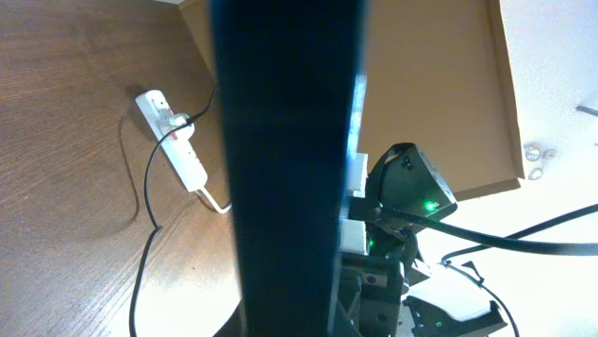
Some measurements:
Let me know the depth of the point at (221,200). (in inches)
about 29.0 in
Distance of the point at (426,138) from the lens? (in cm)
about 94.0 cm
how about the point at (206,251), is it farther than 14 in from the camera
yes
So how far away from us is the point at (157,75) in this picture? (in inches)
about 25.7 in
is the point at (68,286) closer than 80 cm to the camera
yes
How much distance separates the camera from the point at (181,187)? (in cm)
about 60.2 cm
